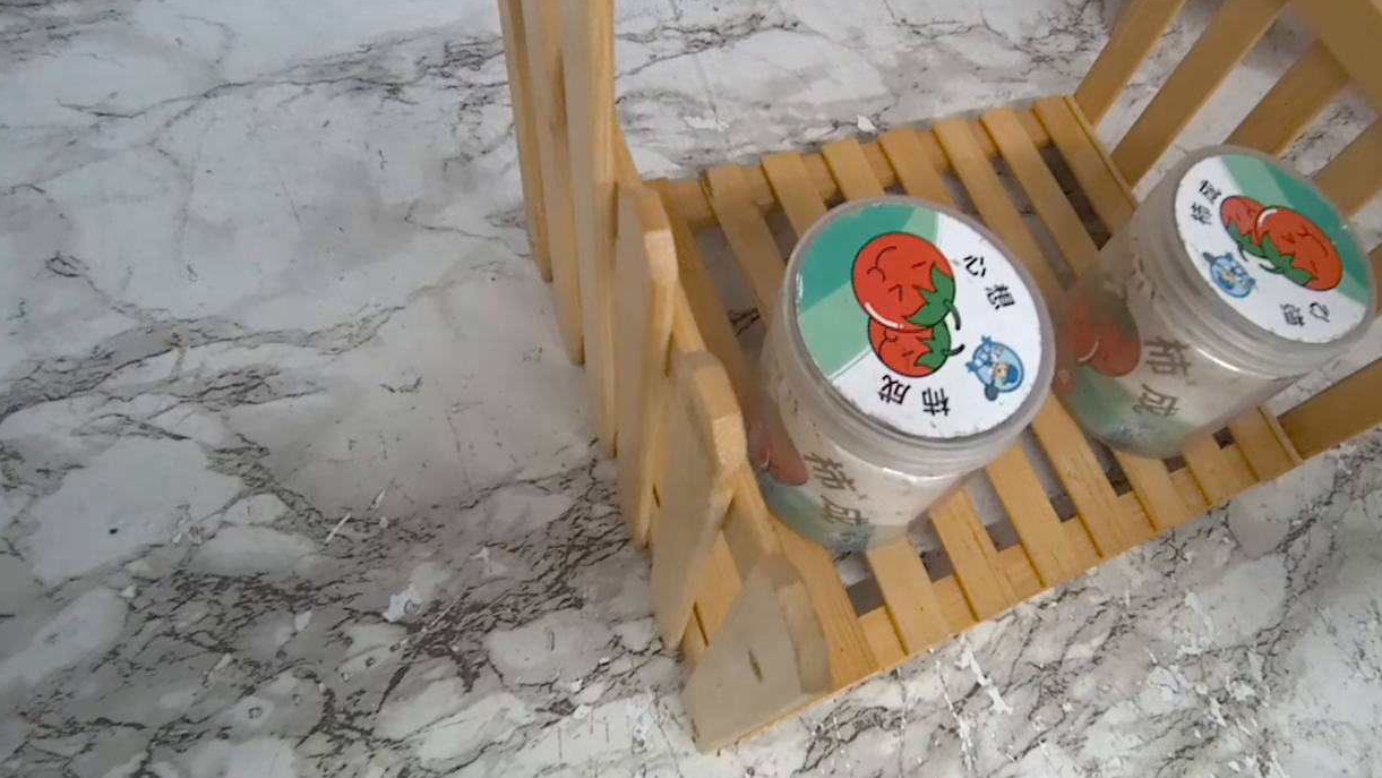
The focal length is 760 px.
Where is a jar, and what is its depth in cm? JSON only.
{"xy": [903, 369], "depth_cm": 21.0}
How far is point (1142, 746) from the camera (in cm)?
29.6
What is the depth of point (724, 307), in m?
0.315
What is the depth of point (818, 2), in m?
0.423
